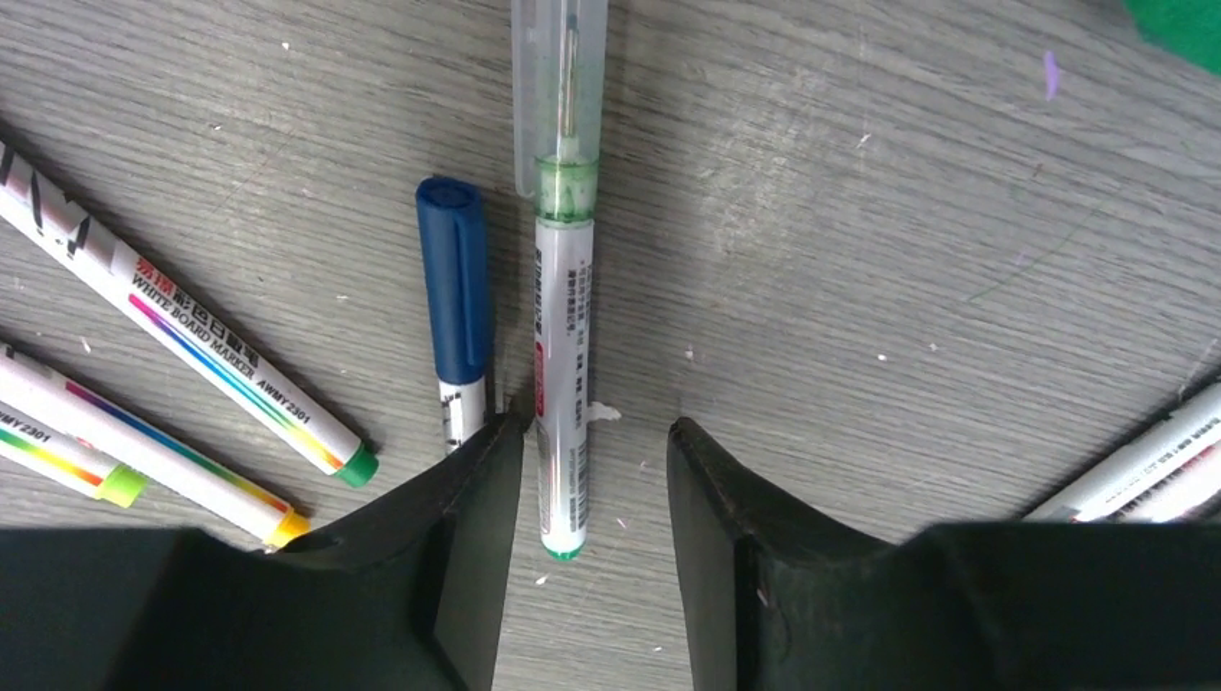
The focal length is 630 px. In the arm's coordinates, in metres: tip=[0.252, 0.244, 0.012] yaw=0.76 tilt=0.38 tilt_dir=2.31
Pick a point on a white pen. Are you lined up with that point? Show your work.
White pen: pixel (39, 392)
Going straight down, the gripper lands at: (590, 428)
Error right in the image: about -0.121 m
Error up in the image: about 0.015 m
Image right, in the arm's axes = (cos(yaw), sin(yaw)) = (cos(0.76), sin(0.76)) = (0.725, 0.689)
Image up, in the arm's axes = (-sin(yaw), cos(yaw)) = (-0.689, 0.725)
Move = error right * image right + error up * image up = -0.121 * (0.725, 0.689) + 0.015 * (-0.689, 0.725) = (-0.098, -0.072) m
Goal = tip + move = (0.252, 0.244) + (-0.098, -0.072) = (0.154, 0.172) m
Distance to move = sqrt((-0.098)^2 + (-0.072)^2) = 0.122 m
Lined up (within 0.02 m)? 0.122 >= 0.02, so no
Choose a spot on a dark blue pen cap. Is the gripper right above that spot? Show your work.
Dark blue pen cap: pixel (447, 202)
Going straight down, the gripper lands at: (590, 428)
Error right in the image: about -0.026 m
Error up in the image: about 0.057 m
Image right, in the arm's axes = (cos(yaw), sin(yaw)) = (cos(0.76), sin(0.76)) = (0.725, 0.689)
Image up, in the arm's axes = (-sin(yaw), cos(yaw)) = (-0.689, 0.725)
Move = error right * image right + error up * image up = -0.026 * (0.725, 0.689) + 0.057 * (-0.689, 0.725) = (-0.058, 0.023) m
Goal = tip + move = (0.252, 0.244) + (-0.058, 0.023) = (0.194, 0.267) m
Distance to move = sqrt((-0.058)^2 + 0.023^2) = 0.062 m
Lined up (within 0.02 m)? 0.062 >= 0.02, so no
